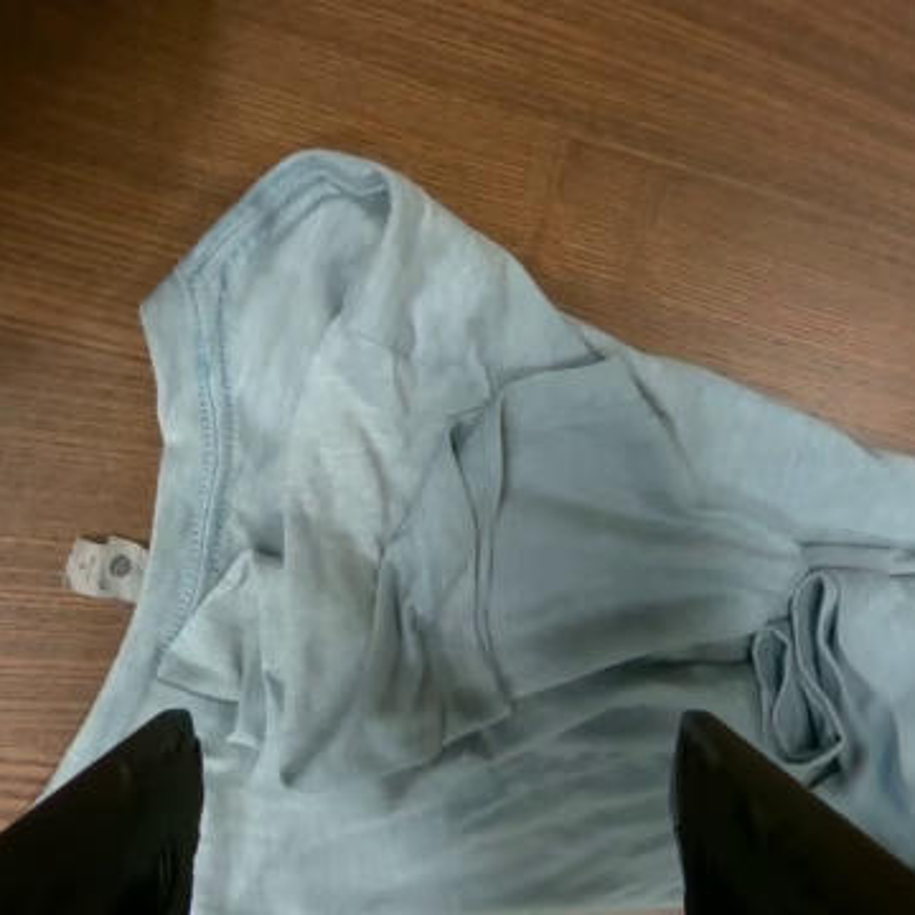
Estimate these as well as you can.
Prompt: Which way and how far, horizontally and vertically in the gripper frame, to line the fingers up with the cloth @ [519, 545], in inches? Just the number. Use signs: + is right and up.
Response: [1.0, -3.0]

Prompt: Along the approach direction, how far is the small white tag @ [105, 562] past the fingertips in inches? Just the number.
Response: 5.2

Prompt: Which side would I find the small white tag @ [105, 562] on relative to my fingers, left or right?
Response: left

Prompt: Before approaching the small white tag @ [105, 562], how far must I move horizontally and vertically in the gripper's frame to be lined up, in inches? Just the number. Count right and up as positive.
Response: [-3.9, -2.4]

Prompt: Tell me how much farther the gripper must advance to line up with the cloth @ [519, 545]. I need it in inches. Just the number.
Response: 6.6

